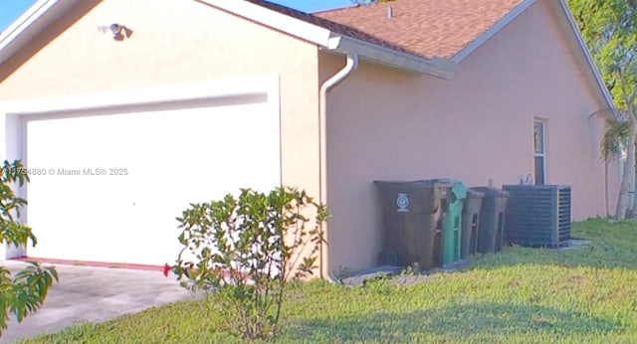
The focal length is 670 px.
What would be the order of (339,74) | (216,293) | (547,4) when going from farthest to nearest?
1. (547,4)
2. (339,74)
3. (216,293)

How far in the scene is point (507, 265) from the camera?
891 centimetres

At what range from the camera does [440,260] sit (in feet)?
29.2

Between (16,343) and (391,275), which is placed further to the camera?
(391,275)

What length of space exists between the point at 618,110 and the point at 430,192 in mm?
11025

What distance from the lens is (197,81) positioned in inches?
358

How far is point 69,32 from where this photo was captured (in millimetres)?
10359

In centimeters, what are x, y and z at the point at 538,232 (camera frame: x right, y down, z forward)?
(372, 102, 1129)

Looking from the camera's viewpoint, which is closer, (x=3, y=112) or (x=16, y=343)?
(x=16, y=343)

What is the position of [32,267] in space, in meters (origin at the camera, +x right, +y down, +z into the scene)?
(-1.59, 0.53, 3.71)

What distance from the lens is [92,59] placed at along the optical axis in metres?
10.1

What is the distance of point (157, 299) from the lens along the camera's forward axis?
7453mm

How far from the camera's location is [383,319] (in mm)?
6129

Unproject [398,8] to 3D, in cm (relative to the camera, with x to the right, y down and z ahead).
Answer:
(179, -365, 1492)

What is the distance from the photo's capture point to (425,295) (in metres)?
7.09

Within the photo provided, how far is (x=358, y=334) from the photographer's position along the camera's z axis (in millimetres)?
5652

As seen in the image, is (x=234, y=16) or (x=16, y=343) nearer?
(x=16, y=343)

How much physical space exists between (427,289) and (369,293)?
0.65 m

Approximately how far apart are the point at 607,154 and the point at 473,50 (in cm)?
690

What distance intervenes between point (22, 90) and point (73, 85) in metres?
1.16

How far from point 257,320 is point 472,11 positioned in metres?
9.73

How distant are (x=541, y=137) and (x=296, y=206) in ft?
33.8

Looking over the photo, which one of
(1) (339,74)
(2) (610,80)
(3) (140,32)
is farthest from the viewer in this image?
(2) (610,80)
